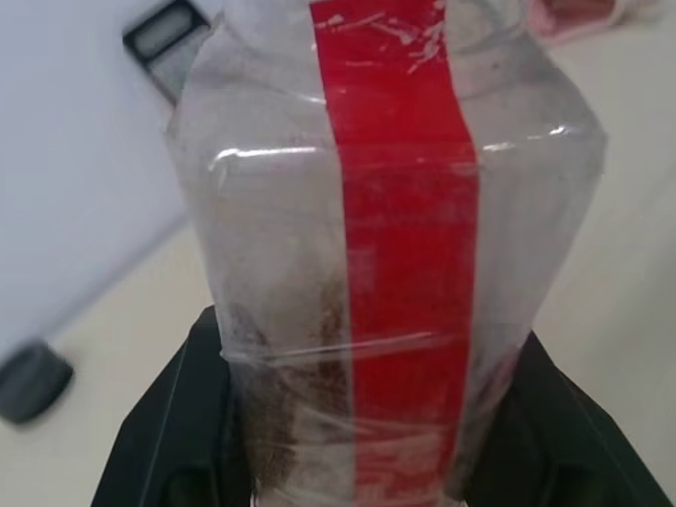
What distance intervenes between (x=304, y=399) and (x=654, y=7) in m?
0.53

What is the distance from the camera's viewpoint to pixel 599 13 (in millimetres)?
464

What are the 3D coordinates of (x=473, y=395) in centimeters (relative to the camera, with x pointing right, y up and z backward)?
(1.6, -1.7, -6.3)

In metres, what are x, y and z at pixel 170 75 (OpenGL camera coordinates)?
(-0.164, 0.176, -0.511)

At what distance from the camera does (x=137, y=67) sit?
0.51 meters

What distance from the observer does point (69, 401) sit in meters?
0.40

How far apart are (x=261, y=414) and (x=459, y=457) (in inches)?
1.01

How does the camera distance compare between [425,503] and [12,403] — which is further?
[12,403]

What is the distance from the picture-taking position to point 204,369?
65 millimetres

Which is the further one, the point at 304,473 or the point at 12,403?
the point at 12,403

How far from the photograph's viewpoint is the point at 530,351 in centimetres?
7.1

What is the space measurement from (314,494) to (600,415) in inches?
1.44

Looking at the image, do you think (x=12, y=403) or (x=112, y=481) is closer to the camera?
(x=112, y=481)

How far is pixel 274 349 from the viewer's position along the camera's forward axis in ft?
0.19

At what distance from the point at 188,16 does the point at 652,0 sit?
1.396 feet

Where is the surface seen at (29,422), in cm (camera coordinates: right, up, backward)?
(-24.6, -13.5, -40.1)

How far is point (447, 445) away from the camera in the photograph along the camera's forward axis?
65 mm

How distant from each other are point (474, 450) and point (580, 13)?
51.0 centimetres

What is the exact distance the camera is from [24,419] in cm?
40.4

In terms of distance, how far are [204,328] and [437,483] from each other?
3.7 cm

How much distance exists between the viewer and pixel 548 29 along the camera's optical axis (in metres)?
0.48
